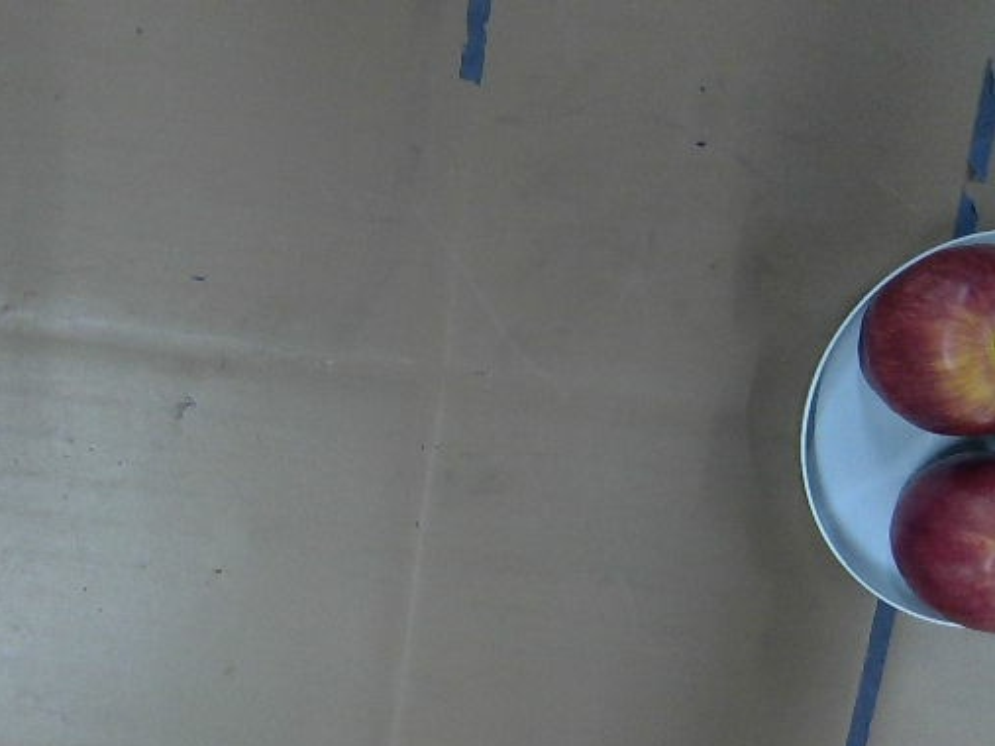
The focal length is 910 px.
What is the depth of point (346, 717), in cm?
45.6
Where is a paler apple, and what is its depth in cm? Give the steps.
Location: (929, 328)
Endpoints: (928, 258), (928, 428)
Span in pixels = 428 - 258 = 170 px
Physical span ~ 7.0 cm
Distance = focal length * physical span / span in pixels = 910 * 7.0 / 170 = 37.5 cm
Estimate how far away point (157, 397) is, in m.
0.43
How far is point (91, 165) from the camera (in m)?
0.42
